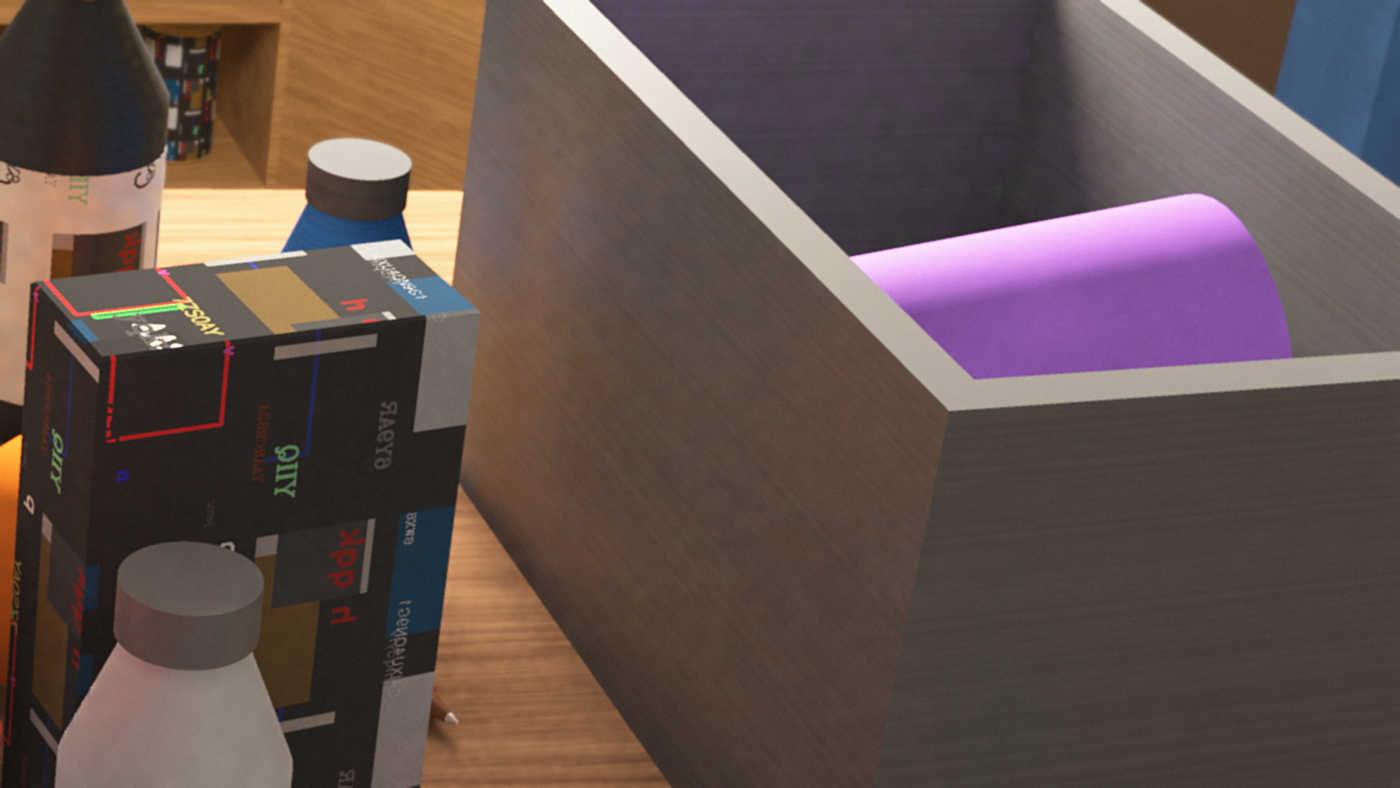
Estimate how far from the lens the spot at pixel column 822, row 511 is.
Close to 79.2 centimeters.

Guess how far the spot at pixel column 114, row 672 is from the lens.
66.7 centimeters from the camera.

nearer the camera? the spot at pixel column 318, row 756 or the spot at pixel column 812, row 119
It's the spot at pixel column 318, row 756.

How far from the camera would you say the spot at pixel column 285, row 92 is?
Maybe 265.9 centimeters.

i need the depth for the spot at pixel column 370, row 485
Somewhere near 72.1 centimeters.

